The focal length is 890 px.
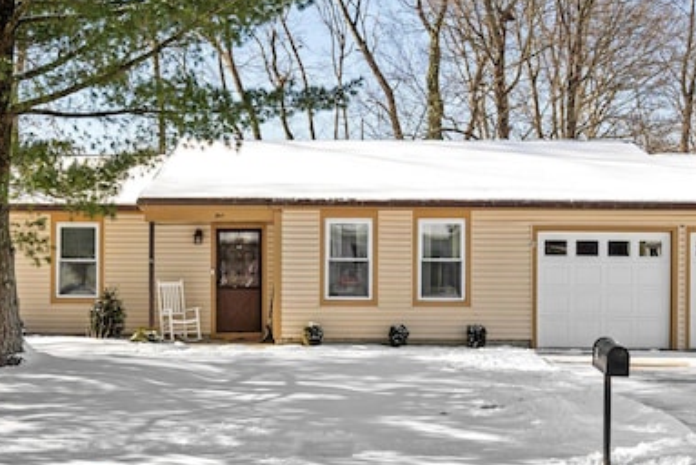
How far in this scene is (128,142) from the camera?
12.0 metres

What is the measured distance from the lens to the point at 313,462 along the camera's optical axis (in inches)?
279

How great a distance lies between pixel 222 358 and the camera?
44.8 ft

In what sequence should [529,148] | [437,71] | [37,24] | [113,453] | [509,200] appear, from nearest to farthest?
[113,453], [37,24], [509,200], [529,148], [437,71]

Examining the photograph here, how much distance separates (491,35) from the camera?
91.7 feet

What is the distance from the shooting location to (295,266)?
633 inches

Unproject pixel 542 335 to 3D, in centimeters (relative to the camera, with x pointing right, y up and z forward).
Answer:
(352, -186, 1612)

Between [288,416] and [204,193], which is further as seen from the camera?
[204,193]

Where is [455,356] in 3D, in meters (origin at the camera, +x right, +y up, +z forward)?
(1.70, -1.97, 14.13)

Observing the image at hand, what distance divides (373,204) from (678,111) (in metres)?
18.2

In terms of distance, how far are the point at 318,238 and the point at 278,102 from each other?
5112 mm

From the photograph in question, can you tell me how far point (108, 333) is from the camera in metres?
16.9

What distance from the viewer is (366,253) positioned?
16.1 meters

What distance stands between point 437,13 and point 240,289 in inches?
582

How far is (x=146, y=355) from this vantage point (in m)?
13.6

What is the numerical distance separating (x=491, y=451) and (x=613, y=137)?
22.9 meters

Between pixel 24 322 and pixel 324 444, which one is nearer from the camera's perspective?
pixel 324 444

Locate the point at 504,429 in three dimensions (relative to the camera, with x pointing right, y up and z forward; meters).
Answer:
(1.48, -1.86, 8.41)

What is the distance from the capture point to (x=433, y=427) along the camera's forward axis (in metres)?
8.47

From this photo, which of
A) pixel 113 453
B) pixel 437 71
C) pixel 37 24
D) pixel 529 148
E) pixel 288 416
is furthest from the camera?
pixel 437 71

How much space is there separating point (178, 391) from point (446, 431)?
138 inches

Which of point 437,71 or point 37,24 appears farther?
point 437,71

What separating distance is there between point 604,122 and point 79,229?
1782 centimetres
